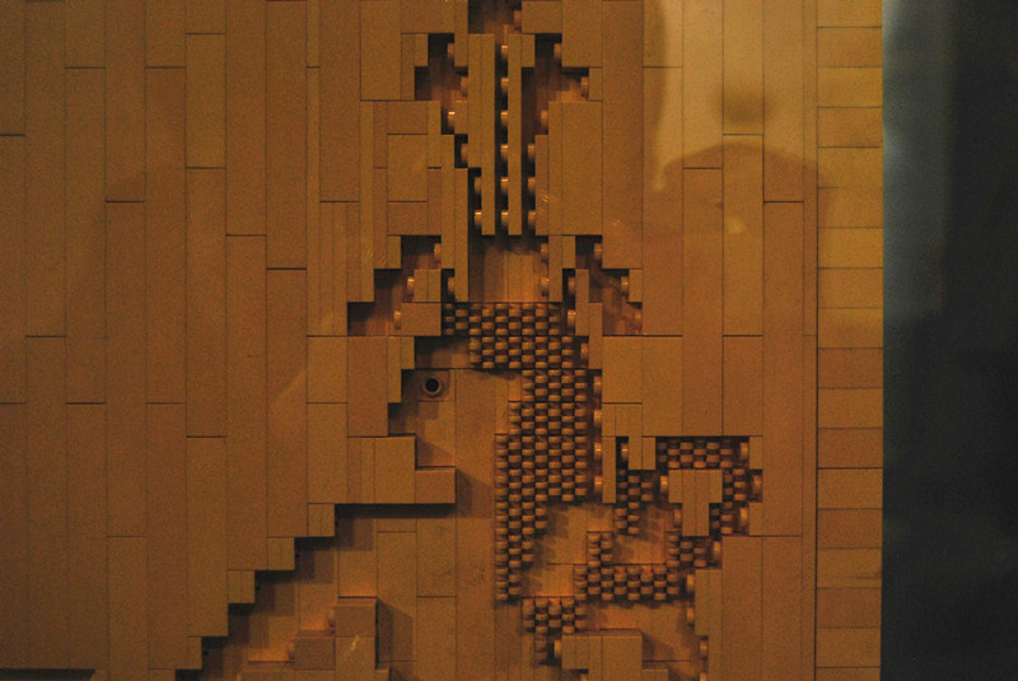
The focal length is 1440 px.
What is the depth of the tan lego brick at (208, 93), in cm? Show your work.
Endpoints: (206, 34), (205, 168)
Actual size ≈ 3.2 cm
Size in pixels = √((206 − 205)² + (168 − 34)²) = 134 px
Distance = focal length × actual size / size in pixels = 1440 × 3.2 / 134 = 34.4 cm
